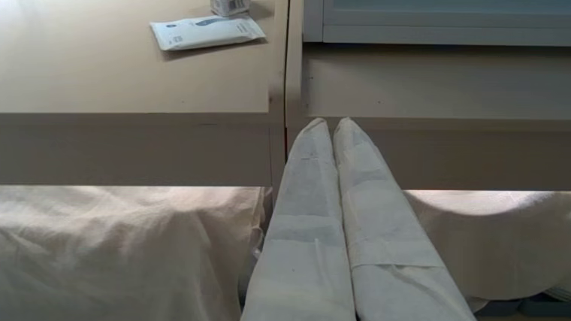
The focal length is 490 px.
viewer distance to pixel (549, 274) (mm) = 763
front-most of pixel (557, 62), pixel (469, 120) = pixel (469, 120)
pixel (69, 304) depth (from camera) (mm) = 801
